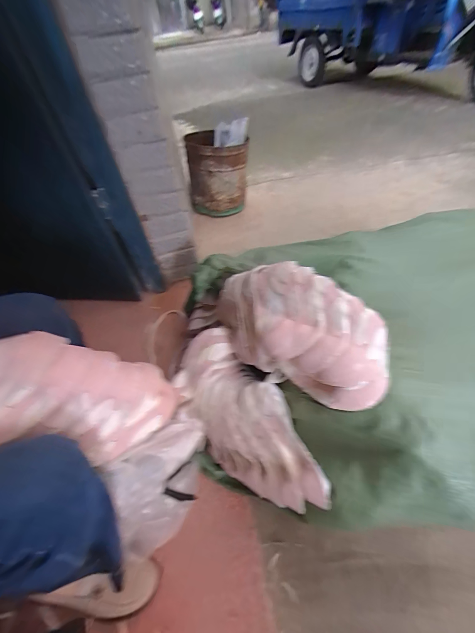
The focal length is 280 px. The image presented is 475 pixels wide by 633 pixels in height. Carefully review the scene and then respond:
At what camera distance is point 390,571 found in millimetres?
525

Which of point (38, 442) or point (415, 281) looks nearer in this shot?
point (38, 442)

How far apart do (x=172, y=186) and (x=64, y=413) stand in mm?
676

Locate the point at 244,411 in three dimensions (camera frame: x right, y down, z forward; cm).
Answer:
(1.1, 15.9, 47.5)

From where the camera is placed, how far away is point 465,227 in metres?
0.669

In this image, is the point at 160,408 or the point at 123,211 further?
the point at 123,211

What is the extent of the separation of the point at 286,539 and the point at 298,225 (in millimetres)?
1152

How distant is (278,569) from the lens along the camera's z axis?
0.525 m

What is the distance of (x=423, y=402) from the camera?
1.421 feet

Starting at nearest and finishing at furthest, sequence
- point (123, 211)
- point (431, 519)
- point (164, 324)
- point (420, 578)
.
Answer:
point (431, 519), point (420, 578), point (123, 211), point (164, 324)

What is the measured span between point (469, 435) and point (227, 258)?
56.7cm

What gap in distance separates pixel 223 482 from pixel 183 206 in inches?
29.27

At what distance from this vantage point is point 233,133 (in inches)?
49.36

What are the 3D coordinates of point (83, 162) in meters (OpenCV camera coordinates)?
(-0.377, -0.376, 0.693)

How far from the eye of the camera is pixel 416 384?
0.448 metres

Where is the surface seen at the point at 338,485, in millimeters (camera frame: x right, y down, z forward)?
(159, 267, 447)

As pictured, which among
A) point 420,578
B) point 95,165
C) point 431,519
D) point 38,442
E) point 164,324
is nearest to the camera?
point 38,442

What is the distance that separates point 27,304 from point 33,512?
0.288 m

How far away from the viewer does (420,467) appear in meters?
0.400

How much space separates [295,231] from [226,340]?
88.5 cm

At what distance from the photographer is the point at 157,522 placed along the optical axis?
0.517 m

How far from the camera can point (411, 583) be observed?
1.687ft

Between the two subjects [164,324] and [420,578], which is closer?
[420,578]
